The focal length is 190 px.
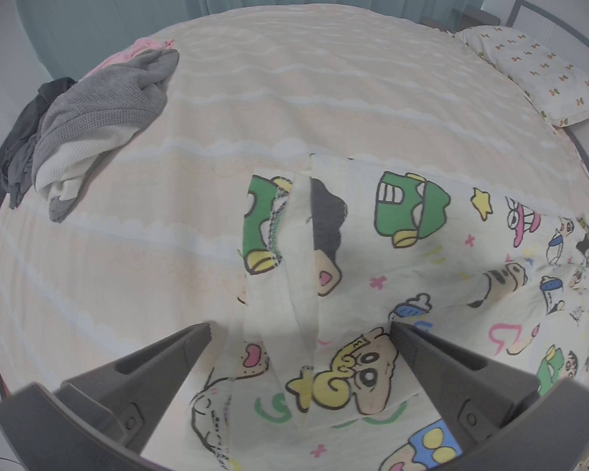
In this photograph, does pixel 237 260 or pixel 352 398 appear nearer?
pixel 352 398

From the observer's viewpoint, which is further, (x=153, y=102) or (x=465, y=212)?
(x=153, y=102)

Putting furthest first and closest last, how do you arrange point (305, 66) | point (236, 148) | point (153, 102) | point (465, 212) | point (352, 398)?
point (305, 66) → point (153, 102) → point (236, 148) → point (465, 212) → point (352, 398)

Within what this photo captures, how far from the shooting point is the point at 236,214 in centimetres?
11.5

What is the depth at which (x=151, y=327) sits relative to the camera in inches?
3.51

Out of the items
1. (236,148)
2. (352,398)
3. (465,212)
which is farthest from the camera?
(236,148)

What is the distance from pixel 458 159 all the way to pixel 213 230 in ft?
0.677

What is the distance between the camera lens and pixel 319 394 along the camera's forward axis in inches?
2.46

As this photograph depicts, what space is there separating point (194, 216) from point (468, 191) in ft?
0.583

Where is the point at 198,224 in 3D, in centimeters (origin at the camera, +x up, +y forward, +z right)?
(0.7, 11.3, -6.0)

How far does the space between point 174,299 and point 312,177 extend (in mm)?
101

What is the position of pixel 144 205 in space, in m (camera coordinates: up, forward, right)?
(0.022, 0.121, -0.112)

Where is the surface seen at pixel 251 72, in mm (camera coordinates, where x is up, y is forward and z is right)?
(200, 187, -54)

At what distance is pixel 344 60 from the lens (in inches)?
7.86

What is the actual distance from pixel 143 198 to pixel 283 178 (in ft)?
0.382

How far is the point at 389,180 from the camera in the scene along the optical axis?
9.5 centimetres

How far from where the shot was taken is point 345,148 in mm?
132

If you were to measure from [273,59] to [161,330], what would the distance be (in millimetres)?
318

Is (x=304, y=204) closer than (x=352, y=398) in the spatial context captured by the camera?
No

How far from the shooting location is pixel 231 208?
4.61 inches

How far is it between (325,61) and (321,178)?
228mm

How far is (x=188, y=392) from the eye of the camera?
0.075m

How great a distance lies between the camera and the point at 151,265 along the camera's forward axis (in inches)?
4.07
